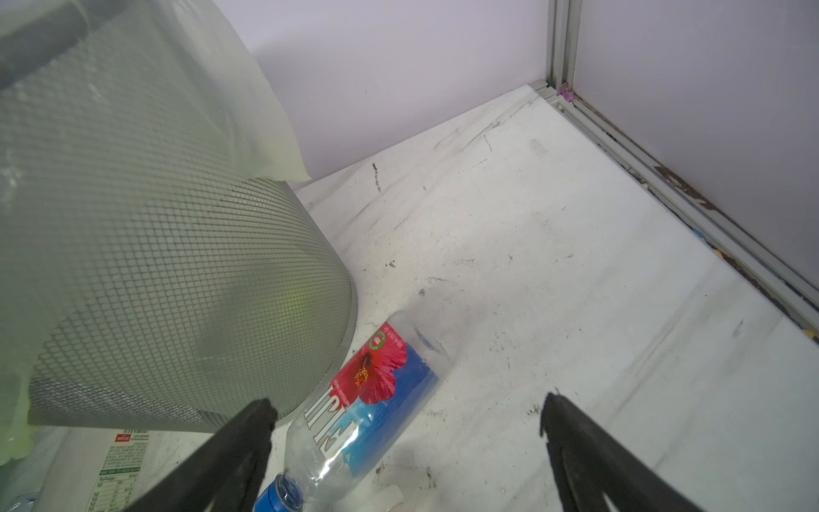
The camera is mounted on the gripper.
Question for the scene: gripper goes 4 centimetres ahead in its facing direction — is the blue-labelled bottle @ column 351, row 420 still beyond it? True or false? True
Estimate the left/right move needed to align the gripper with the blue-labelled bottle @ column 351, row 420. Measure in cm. Left: 4 centimetres
